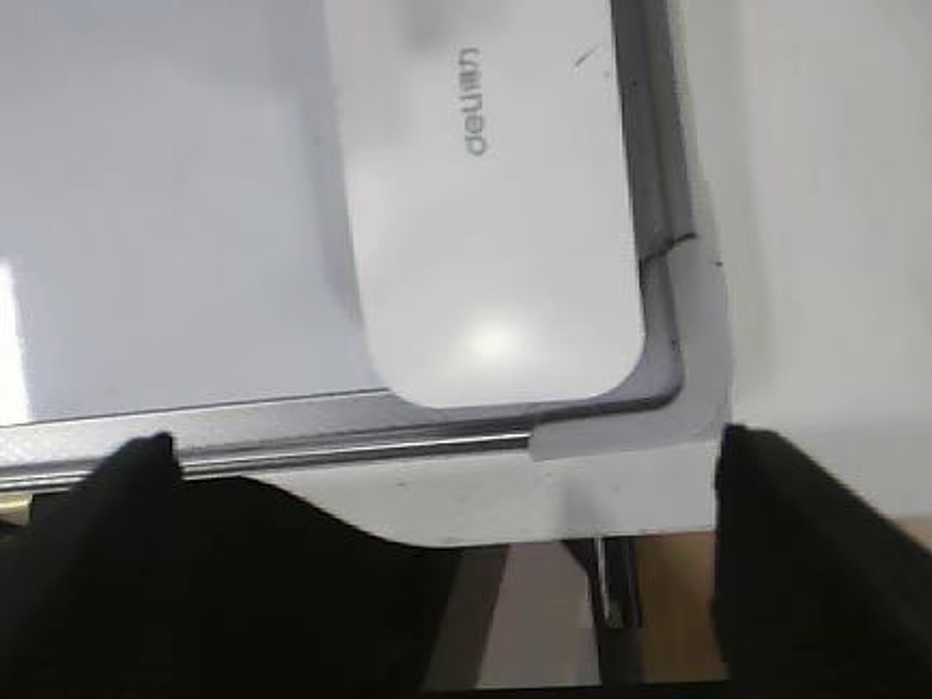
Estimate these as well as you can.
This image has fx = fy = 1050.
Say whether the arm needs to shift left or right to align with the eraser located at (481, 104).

right

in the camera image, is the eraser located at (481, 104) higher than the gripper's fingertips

yes

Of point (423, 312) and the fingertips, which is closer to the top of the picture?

point (423, 312)

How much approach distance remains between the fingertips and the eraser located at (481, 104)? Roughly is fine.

12cm

